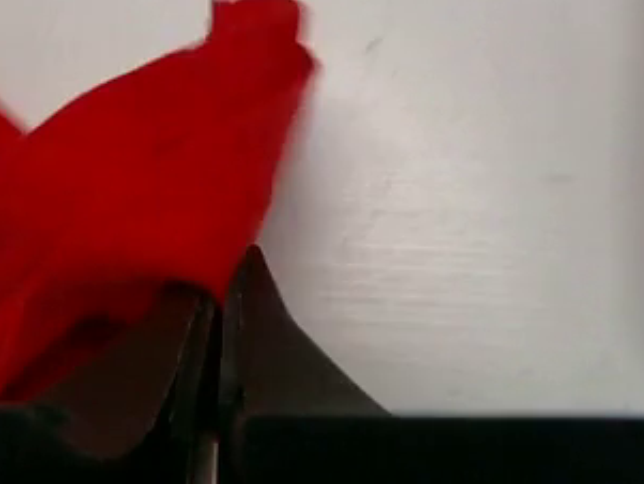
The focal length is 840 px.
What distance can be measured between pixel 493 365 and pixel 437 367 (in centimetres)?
2.2

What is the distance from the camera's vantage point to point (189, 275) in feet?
0.419

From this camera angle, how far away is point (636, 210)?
0.352 metres

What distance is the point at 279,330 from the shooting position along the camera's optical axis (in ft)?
0.338

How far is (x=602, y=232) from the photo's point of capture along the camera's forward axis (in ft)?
1.154

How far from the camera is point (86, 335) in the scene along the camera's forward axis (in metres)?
0.140

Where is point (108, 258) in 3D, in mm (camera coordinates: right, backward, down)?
(-35, -137, 3)

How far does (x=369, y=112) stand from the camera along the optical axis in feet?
1.166

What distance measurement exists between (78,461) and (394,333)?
308 millimetres

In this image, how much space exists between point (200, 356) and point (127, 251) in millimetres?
43

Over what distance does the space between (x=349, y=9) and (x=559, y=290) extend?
14.7 cm

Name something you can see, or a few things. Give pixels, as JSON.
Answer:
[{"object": "red cloth", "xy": [95, 204]}]

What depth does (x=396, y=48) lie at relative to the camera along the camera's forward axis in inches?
14.08

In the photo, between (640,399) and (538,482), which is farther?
(640,399)

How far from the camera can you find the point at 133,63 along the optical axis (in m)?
0.356

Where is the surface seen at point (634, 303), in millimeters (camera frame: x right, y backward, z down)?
(125, -349, 24)

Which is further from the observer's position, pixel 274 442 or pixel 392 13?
pixel 392 13
